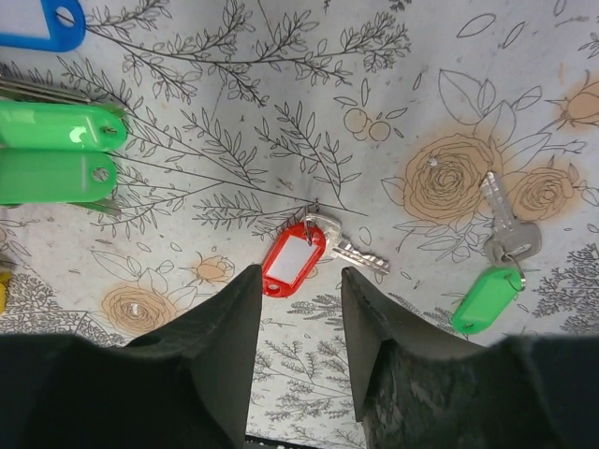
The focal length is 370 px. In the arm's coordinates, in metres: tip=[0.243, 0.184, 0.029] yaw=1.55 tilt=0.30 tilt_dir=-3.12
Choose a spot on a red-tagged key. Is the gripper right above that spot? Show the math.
Red-tagged key: at (292, 257)
Going straight down, the gripper lands at: (302, 242)
Offset right in the image ≈ -0.005 m
Offset up in the image ≈ -0.008 m
Image right, in the arm's axes = (cos(yaw), sin(yaw)) = (cos(1.55), sin(1.55)) = (0.021, 1.000)
Image up, in the arm's axes = (-sin(yaw), cos(yaw)) = (-1.000, 0.021)
Move = offset right × image right + offset up × image up = -0.005 × (0.021, 1.000) + (-0.008) × (-1.000, 0.021) = (0.008, -0.005) m
Target = tip + move = (0.243, 0.184) + (0.008, -0.005) = (0.251, 0.179) m
Distance to move = √(0.008² + (-0.005)²) = 0.009 m
Lined up (within 0.02 m)? 0.009 < 0.02, so yes
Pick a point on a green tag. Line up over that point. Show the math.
Green tag: at (491, 294)
Going straight down, the gripper lands at: (302, 242)
Offset right in the image ≈ 0.095 m
Offset up in the image ≈ -0.030 m
Image right, in the arm's axes = (cos(yaw), sin(yaw)) = (cos(1.55), sin(1.55)) = (0.021, 1.000)
Image up, in the arm's axes = (-sin(yaw), cos(yaw)) = (-1.000, 0.021)
Move = offset right × image right + offset up × image up = 0.095 × (0.021, 1.000) + (-0.030) × (-1.000, 0.021) = (0.032, 0.094) m
Target = tip + move = (0.243, 0.184) + (0.032, 0.094) = (0.275, 0.278) m
Distance to move = √(0.032² + 0.094²) = 0.099 m
Lined up before the move (within 0.02 m)? 0.099 ≥ 0.02, so no
